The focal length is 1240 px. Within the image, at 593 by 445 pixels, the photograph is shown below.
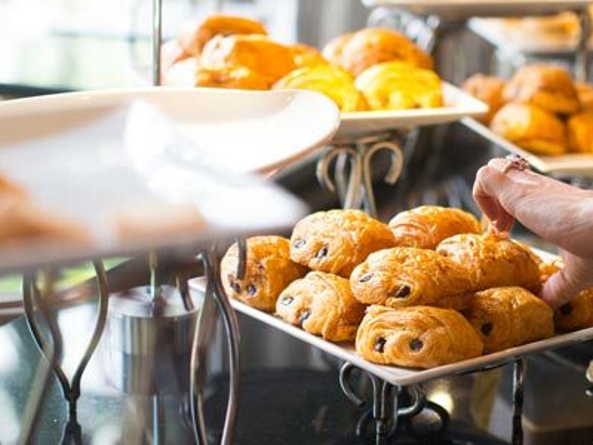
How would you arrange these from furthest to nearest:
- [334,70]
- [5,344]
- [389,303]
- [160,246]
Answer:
[334,70], [5,344], [389,303], [160,246]

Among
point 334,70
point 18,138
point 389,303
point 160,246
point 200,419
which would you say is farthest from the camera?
point 334,70

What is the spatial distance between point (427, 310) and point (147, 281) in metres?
0.35

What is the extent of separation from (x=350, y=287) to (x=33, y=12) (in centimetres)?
242

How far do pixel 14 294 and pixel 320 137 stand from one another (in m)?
0.28

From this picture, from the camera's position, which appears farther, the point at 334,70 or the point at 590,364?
the point at 334,70

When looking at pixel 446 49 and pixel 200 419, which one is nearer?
pixel 200 419

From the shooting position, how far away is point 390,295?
1.13m

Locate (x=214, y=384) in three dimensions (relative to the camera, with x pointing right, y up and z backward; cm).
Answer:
(-9, -17, -131)

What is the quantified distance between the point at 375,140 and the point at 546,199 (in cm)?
60

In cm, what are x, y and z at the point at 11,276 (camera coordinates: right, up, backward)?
(-14, -3, -60)

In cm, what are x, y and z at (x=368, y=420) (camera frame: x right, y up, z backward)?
(7, -20, -123)

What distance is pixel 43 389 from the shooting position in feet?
3.17

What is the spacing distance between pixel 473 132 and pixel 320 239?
5.03ft

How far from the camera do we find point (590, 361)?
144 centimetres

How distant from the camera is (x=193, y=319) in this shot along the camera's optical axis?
1.23 m

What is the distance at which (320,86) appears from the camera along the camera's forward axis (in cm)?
162

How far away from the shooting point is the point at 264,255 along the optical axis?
1235 millimetres

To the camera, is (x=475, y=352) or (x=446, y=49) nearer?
(x=475, y=352)

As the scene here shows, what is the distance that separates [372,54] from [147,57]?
2.60 feet

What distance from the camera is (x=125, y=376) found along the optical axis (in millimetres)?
1230

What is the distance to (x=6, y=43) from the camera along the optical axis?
10.2 feet

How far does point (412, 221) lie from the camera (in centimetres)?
131
